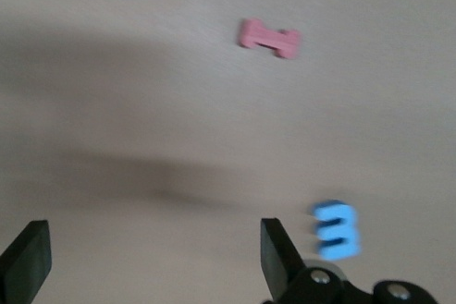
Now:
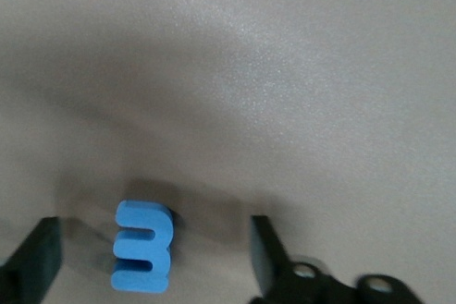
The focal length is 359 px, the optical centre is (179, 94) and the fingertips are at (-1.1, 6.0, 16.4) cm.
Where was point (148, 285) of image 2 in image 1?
[348, 252]
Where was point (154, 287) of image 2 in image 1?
[352, 252]
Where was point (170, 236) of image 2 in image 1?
[356, 219]
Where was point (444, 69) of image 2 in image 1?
out of view
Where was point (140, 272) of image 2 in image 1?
[339, 245]
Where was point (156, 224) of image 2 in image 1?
[344, 214]
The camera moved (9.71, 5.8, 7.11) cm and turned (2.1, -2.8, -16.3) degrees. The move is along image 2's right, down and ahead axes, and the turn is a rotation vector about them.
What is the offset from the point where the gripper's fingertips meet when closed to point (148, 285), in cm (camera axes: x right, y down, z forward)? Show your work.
Match in image 1: (348, 252)
Lens distortion: small
Corrected for the turn = (348, 252) rotated by (-2.1, 2.8, 16.3) degrees = (318, 317)
Shift in x = 318 - 148 = 170 px
Pixels from centre = 318 - 179 = 139 px
Depth = (focal length × move right - pixels from centre × move ahead) / shift = (359 × 9.71 - 139 × 7.11) / 170 = (3485.89 - 988.29) / 170 = 2497.6 / 170 = 14.7 cm
Right of the camera = (x - centre x) × depth / focal length = (148 - 179) × 14.7 / 359 = -1.3 cm
Down from the camera = (y - centre y) × depth / focal length = (285 - 94) × 14.7 / 359 = 7.8 cm
Offset = (right, down, depth) - fingertips = (-1.3, 7.8, 14.7) - (-1.1, 6.0, 16.4) = (-0.2, 1.8, -1.7) cm
Would the fingertips close on that exact spot? maybe
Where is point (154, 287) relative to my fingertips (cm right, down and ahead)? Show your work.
Match in image 1: (352, 252)
Lens distortion: small
Corrected for the turn = (352, 252) rotated by (-2.1, 2.8, 16.3) degrees = (322, 318)
Shift in x = 322 - 154 = 168 px
Pixels from centre = 322 - 179 = 143 px
Depth = (focal length × move right - pixels from centre × move ahead) / shift = (359 × 9.71 - 143 × 7.11) / 168 = (3485.89 - 1016.73) / 168 = 2469.16 / 168 = 14.7 cm
Right of the camera = (x - centre x) × depth / focal length = (154 - 179) × 14.7 / 359 = -1.0 cm
Down from the camera = (y - centre y) × depth / focal length = (287 - 94) × 14.7 / 359 = 7.9 cm
Offset = (right, down, depth) - fingertips = (-1.0, 7.9, 14.7) - (-1.1, 6.0, 16.4) = (0.1, 1.9, -1.7) cm
Would the fingertips close on that exact spot? no
